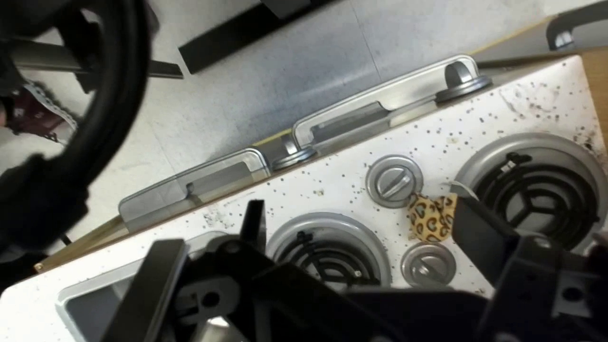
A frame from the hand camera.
Compute the depth of the spot at (185,214) in camera coordinates.
[A] 38.9 centimetres [B] 21.4 centimetres [C] 70.8 centimetres
Answer: A
Estimate the camera's range to the spot at (594,210).
[A] 21.1 centimetres [B] 14.3 centimetres [C] 45.6 centimetres [D] 31.0 centimetres
Answer: D
Distance of the spot at (38,139) from the lens?
[A] 151.3 centimetres [B] 104.3 centimetres [C] 71.9 centimetres [D] 49.6 centimetres
Answer: B
